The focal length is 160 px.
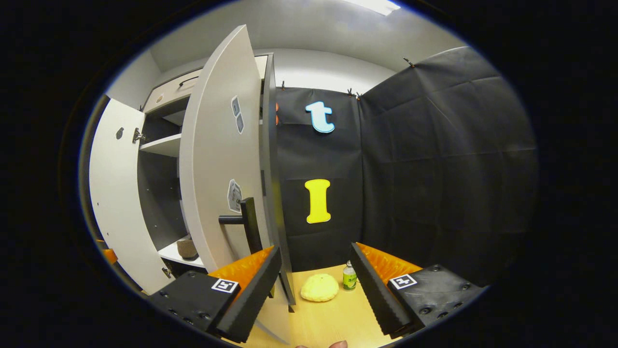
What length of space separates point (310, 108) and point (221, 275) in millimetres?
1178

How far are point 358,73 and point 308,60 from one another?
0.551m

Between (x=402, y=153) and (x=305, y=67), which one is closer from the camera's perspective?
(x=402, y=153)

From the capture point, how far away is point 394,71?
1.421m

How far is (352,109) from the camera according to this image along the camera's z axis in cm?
114.5

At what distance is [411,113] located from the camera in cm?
63.5

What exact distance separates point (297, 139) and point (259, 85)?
26.78 inches

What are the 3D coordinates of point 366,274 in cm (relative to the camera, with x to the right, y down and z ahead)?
(4.0, 7.9, 8.6)

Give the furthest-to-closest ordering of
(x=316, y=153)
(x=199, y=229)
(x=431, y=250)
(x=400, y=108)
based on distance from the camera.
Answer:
(x=316, y=153) > (x=400, y=108) > (x=431, y=250) > (x=199, y=229)

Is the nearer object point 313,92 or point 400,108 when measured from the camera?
point 400,108

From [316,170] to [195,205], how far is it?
0.974 metres

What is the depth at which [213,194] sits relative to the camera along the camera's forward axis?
11.6cm

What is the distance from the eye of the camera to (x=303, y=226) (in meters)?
1.012

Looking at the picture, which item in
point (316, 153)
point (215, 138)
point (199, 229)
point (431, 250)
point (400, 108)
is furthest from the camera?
point (316, 153)

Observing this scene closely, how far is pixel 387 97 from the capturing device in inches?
30.70

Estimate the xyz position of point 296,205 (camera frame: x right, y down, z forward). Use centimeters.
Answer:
(-9.3, 20.4, 100.6)

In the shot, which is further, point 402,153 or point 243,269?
point 402,153

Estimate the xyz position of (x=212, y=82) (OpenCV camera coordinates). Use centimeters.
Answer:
(-9.2, -10.2, 9.6)

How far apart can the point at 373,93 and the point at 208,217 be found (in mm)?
1225

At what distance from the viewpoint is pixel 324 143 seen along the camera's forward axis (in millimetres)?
1068

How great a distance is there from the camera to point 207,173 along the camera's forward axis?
10.9cm

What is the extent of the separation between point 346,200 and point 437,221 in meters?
0.663

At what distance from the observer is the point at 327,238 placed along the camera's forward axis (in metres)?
1.056
